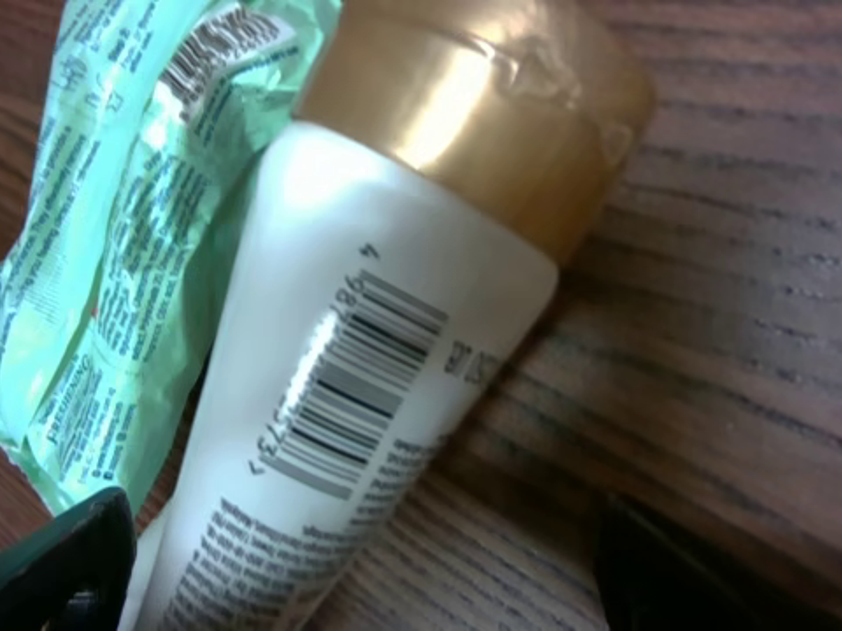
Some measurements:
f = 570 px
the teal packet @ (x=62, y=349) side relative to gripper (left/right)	left
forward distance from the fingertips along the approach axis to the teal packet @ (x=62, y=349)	2.7 cm
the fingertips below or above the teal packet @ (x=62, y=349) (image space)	below
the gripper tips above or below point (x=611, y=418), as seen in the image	below
